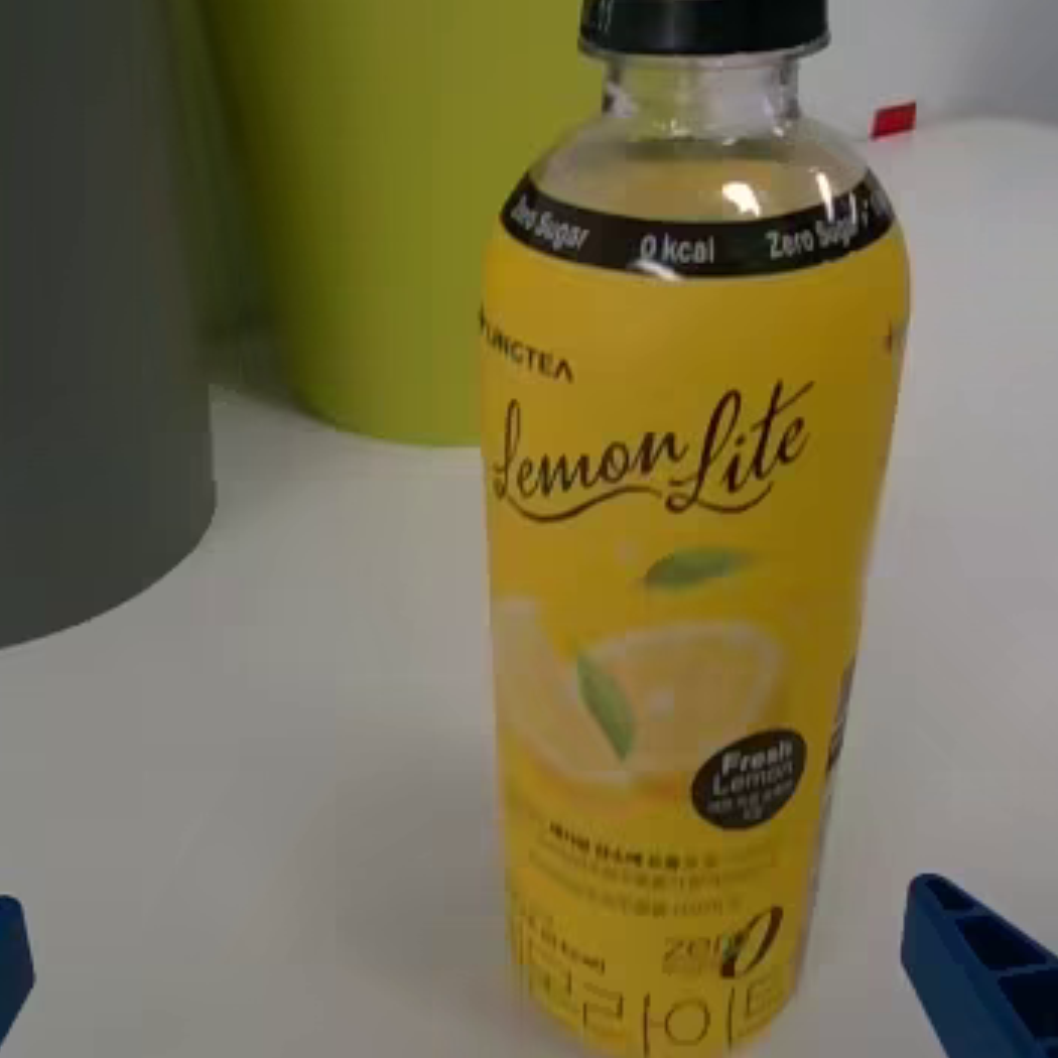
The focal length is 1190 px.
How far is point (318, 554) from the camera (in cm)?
39.7
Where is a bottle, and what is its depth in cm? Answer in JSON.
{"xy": [690, 352], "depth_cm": 14.9}
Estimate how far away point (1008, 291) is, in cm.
54.5
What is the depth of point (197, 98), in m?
0.48
